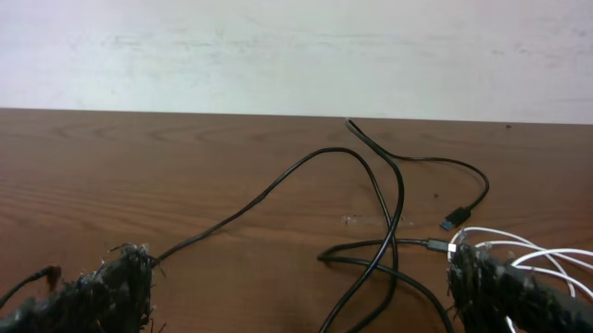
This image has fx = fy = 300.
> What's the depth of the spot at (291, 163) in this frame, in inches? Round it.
around 18 inches
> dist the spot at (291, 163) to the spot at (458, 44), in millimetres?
around 362 millimetres
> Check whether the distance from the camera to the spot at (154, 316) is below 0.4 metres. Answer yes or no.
yes
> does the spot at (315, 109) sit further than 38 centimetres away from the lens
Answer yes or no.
yes
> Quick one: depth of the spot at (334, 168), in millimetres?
around 447 millimetres
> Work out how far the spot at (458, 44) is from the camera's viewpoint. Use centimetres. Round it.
around 52 centimetres
